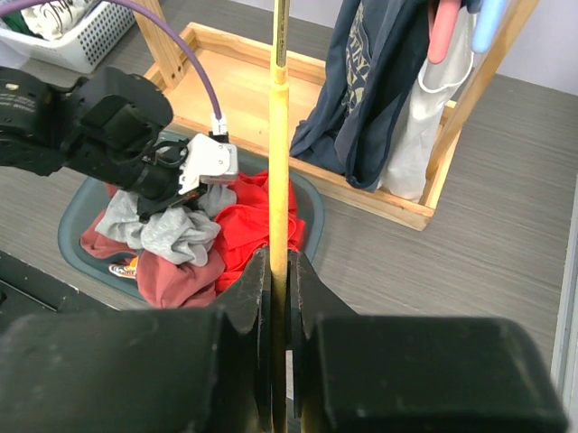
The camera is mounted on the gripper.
1. Is the spot at (522,212) further back in the scene than the spot at (182,255)?
yes
2. how far is the spot at (535,199) from the spot at (496,63) in real life
(Unit: millimetres) No need to be exact.
313 mm
3. For this image, determine the depth of the spot at (48,138). (Unit: millimetres) No need to be exact.
312 mm
4. Tell me the distance from the camera to the spot at (496,63). (Unit: millimetres) No need to be exact.
378 mm
5. Estimate the distance from the camera to the spot at (190,160). (Unit: millimetres) No need to be exact.
403 mm
